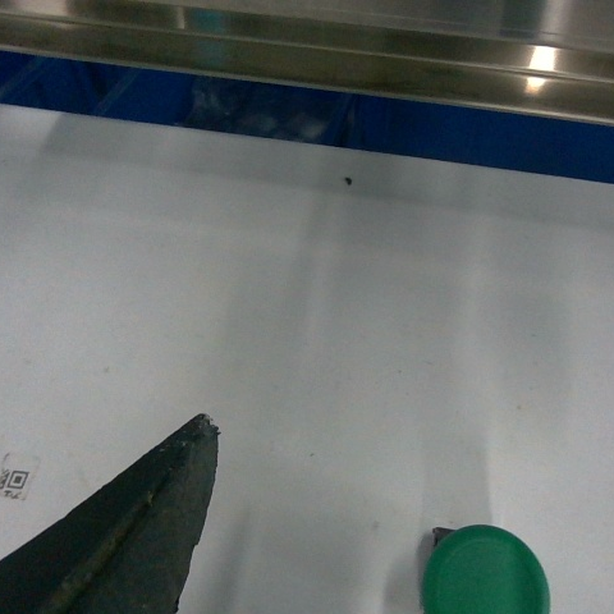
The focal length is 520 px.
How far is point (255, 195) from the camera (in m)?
0.32
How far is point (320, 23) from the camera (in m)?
0.23
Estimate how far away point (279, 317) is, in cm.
27.8
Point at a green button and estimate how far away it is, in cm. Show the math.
Location: (488, 572)
Opposite edges: (425, 569), (543, 569)
Size in pixels = 543 − 425 = 118 px
Physical size ≈ 3.6 cm
Depth = focal length × physical size / size in pixels = 520 × 3.6 / 118 = 15.9 cm
